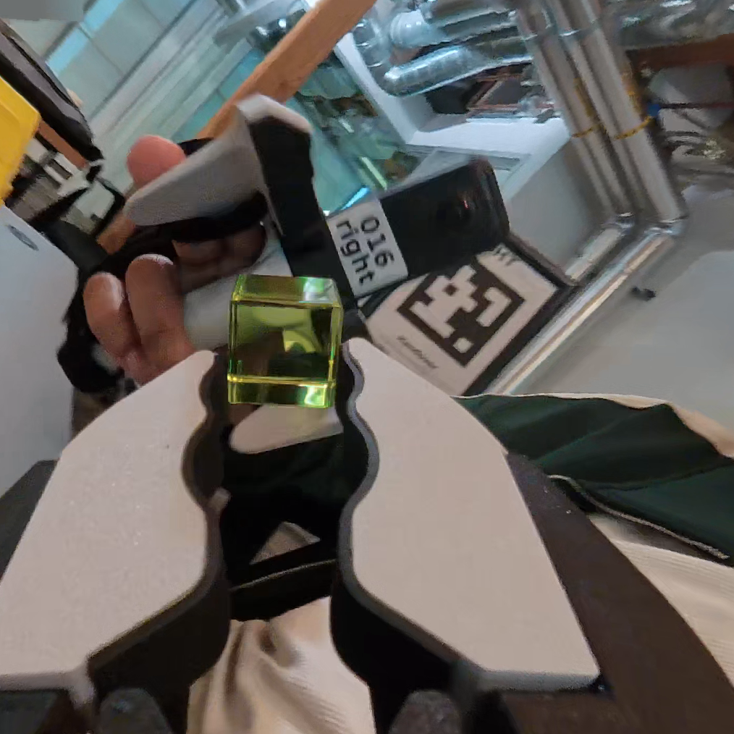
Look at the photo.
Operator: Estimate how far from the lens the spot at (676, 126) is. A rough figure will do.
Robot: About 3.31 metres
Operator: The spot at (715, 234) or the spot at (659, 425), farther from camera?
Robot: The spot at (715, 234)
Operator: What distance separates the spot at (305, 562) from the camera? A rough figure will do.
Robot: About 0.43 metres
